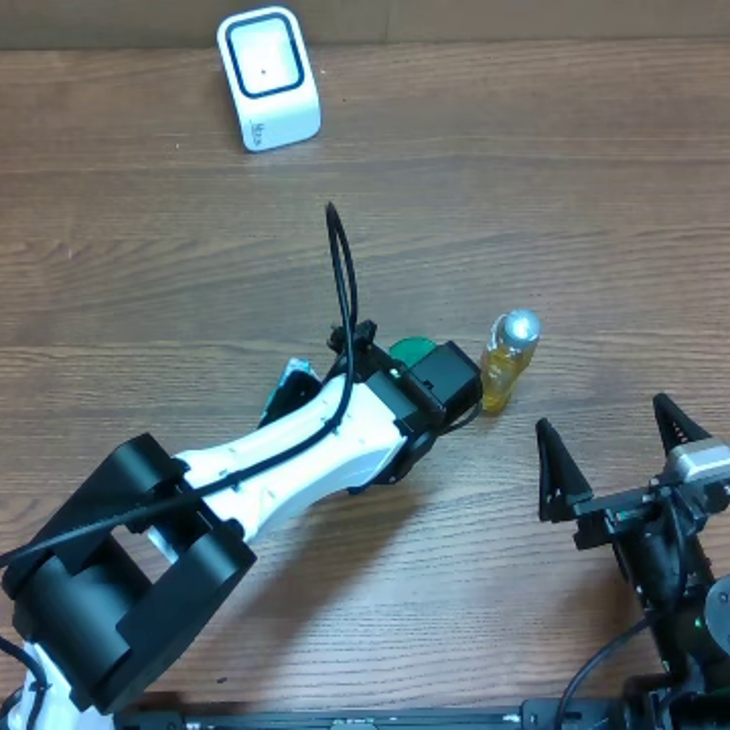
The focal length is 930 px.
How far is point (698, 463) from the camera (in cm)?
71.8
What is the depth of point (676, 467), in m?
0.752
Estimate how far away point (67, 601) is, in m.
0.476
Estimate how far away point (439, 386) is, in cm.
70.3
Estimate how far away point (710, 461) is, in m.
0.701
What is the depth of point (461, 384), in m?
0.705
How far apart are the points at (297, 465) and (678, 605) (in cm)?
30.5
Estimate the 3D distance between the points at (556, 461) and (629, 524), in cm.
7.0
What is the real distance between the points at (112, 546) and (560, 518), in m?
0.351
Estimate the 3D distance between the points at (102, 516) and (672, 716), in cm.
42.9
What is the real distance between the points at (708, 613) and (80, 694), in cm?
38.9
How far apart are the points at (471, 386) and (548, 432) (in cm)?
7.1
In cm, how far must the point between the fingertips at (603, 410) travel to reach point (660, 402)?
4.8
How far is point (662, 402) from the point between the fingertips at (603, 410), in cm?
4.8
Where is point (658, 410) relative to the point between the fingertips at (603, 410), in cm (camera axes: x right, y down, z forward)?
4.8, 0.0, 0.9
